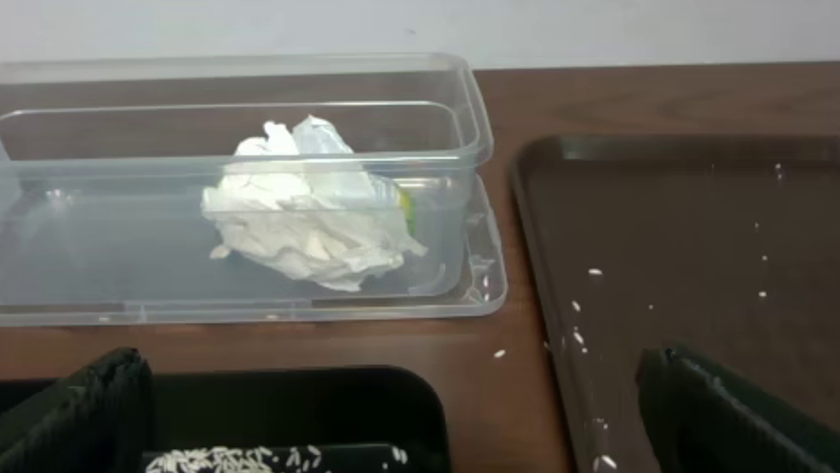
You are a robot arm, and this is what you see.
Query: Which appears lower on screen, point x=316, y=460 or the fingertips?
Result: point x=316, y=460
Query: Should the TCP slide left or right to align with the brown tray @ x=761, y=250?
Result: right
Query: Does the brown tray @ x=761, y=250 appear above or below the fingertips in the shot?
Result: above
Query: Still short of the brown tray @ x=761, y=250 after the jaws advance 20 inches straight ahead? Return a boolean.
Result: false
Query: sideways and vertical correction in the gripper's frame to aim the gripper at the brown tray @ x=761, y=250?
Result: right by 9.0 inches, then down by 5.2 inches
